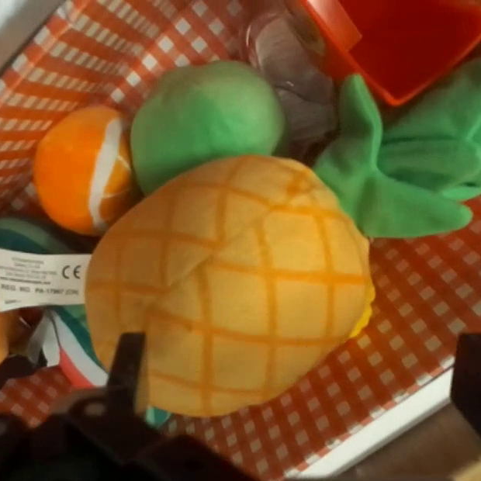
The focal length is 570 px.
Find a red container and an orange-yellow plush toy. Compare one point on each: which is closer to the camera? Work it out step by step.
Red container: at (398, 41), depth ≈ 19.9 cm
Orange-yellow plush toy: at (84, 185), depth ≈ 22.5 cm
Compare the depths: 19.9 < 22.5
Closer to the camera: red container
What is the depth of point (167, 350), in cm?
17.2
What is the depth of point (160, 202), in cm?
18.8
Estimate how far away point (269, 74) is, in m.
0.245
